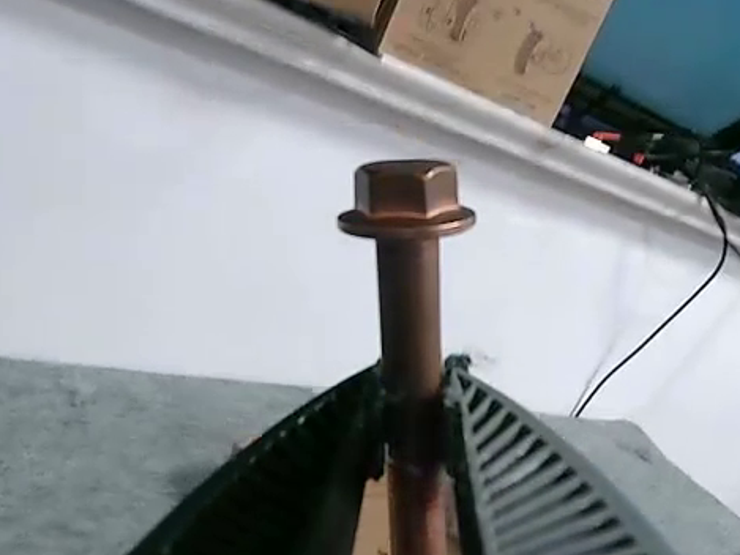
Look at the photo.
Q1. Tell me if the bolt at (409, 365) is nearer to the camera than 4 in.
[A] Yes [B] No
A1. B

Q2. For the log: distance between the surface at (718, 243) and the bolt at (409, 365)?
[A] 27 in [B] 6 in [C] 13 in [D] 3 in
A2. A

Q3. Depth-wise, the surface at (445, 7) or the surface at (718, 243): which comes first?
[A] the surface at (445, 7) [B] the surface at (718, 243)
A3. A

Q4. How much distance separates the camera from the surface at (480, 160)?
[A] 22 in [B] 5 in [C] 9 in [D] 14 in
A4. A

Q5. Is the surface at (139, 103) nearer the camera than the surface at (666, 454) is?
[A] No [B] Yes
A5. B

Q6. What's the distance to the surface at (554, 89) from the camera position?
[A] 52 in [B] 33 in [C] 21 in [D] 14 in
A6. C

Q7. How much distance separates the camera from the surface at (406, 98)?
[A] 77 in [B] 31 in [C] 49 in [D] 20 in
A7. D

